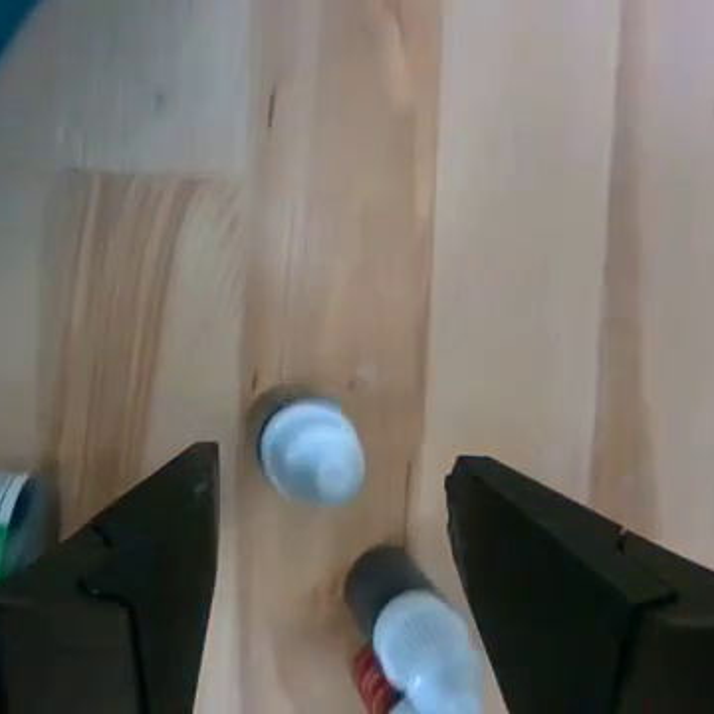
Operator: Checking: how far is the upright small bottle near (308, 447) from my camera right now, in millimeters?
Robot: 125 mm.
Operator: how much to nudge the hand left or right for the upright small bottle near (308, 447)
In millimeters, please.
Robot: Left 5 mm.
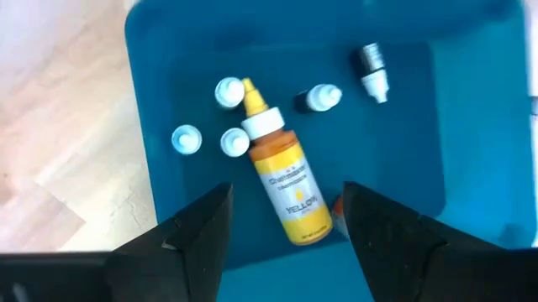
Operator: Checking: how far is the tray near (197, 180) from my camera right now, in millimeters?
Robot: 204 mm.
Operator: how much to nudge the hand left or right for the tray near (197, 180)
In millimeters, please.
Robot: Left 63 mm.
